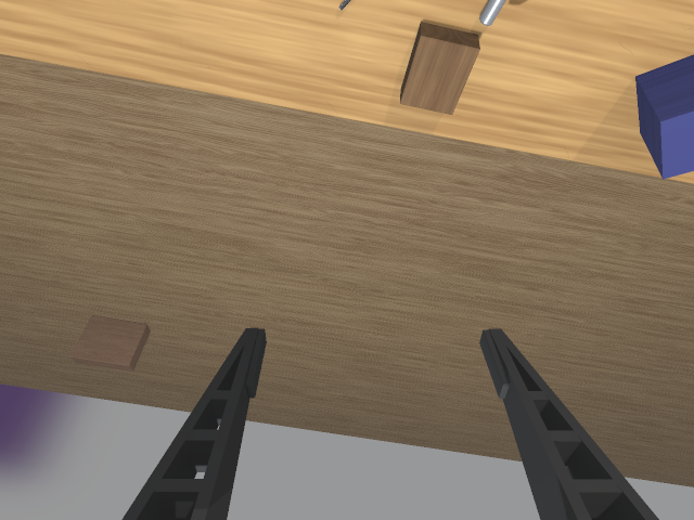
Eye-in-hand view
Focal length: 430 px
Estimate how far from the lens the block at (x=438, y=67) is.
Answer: From where the picture was taken, the block at (x=438, y=67) is about 0.278 metres away.
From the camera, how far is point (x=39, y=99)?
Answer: From the viewpoint of this photo, point (x=39, y=99) is 1.418 metres away.
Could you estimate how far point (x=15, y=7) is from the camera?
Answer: Along the camera's viewing axis, point (x=15, y=7) is 0.295 metres out.
